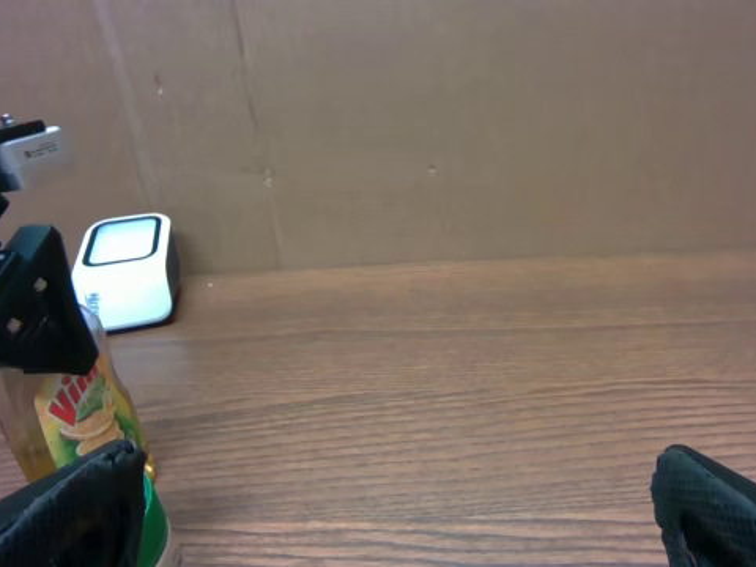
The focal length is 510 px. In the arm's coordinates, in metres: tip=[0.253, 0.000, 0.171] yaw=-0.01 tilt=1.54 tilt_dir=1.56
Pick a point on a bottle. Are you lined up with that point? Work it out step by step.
Bottle: pixel (62, 411)
Going straight down, the gripper lands: below the picture
Offset right in the picture ≈ -0.181 m
Offset up in the picture ≈ 0.127 m
Picture right, in the arm's axes = (cos(yaw), sin(yaw)) = (cos(-0.01), sin(-0.01)) = (1.000, -0.010)
Picture up, in the arm's axes = (-sin(yaw), cos(yaw)) = (0.010, 1.000)
Move = offset right · picture right + offset up · picture up = -0.181 · (1.000, -0.010) + 0.127 · (0.010, 1.000) = (-0.180, 0.129) m
New position = tip + move = (0.253, 0.000) + (-0.180, 0.129) = (0.073, 0.129) m
Length of the move = √((-0.180)² + 0.129²) = 0.221 m
Lined up (within 0.02 m)? 0.221 ≥ 0.02, so no
